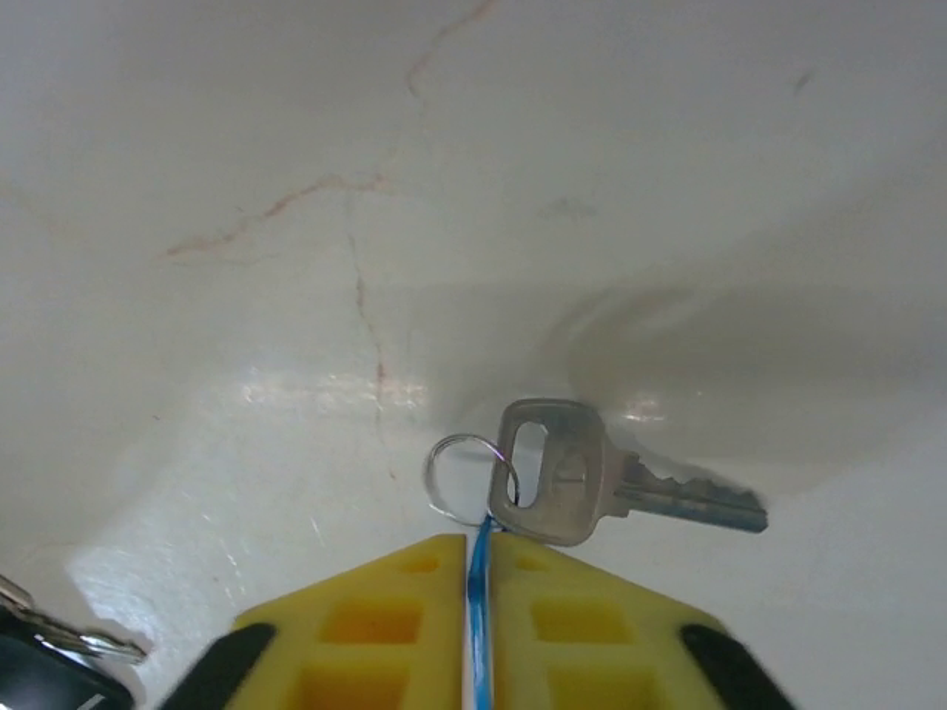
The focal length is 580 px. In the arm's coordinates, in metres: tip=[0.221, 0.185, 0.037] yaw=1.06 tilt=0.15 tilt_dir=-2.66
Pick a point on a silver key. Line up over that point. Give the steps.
Silver key: pixel (589, 479)
Spot straight below the gripper: (492, 489)
Gap right in the picture: about 0.018 m
Gap up in the picture: about 0.004 m
Picture right, in the arm's axes = (cos(yaw), sin(yaw)) = (cos(1.06), sin(1.06)) = (0.489, 0.872)
Picture up, in the arm's axes = (-sin(yaw), cos(yaw)) = (-0.872, 0.489)
Move = gap right * picture right + gap up * picture up = 0.018 * (0.489, 0.872) + 0.004 * (-0.872, 0.489) = (0.005, 0.018) m
Target = tip + move = (0.221, 0.185) + (0.005, 0.018) = (0.226, 0.203) m
Distance to move = sqrt(0.005^2 + 0.018^2) = 0.019 m
Lined up to begin with (within 0.02 m)? 0.019 < 0.02, so yes
